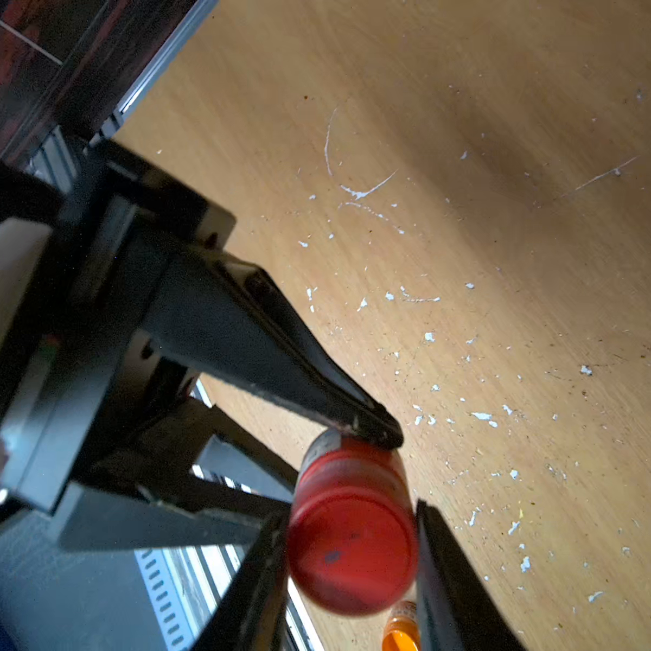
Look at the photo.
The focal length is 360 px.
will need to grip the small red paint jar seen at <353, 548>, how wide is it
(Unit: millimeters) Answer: 29
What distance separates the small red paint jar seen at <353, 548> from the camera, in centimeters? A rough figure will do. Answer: 8
